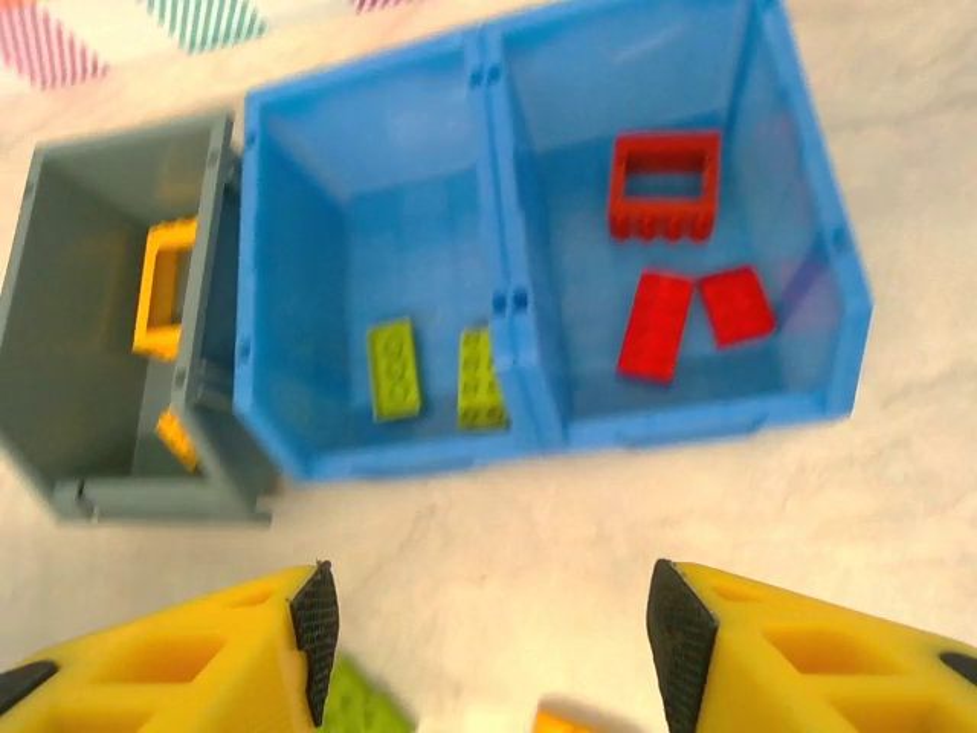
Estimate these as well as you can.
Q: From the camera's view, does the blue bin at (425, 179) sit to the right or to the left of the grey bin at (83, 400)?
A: Right.
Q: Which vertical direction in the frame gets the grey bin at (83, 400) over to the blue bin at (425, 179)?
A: Up.
